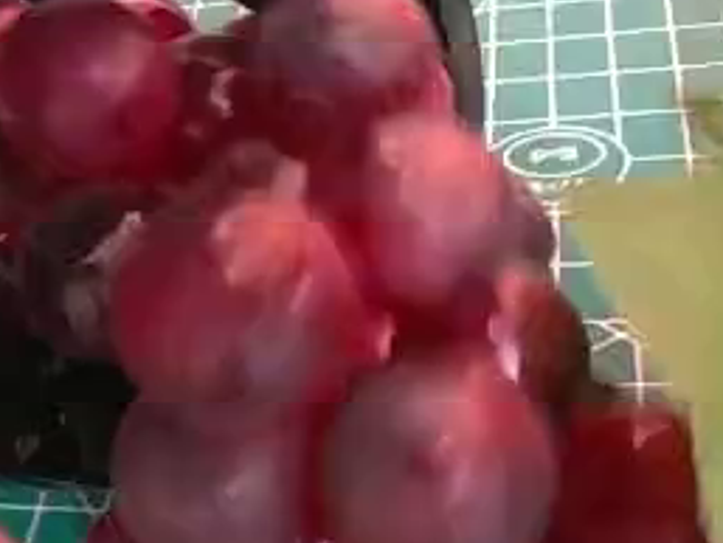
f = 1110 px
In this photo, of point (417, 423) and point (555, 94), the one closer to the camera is point (417, 423).
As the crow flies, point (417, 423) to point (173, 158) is 1.4 inches.
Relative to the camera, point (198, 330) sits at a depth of 3.2 inches.
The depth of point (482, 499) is 3.3 inches.
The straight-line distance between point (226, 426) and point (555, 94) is 4.6 inches.
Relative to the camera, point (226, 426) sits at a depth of 3.2 inches.
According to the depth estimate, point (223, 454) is 3.2 inches from the camera.
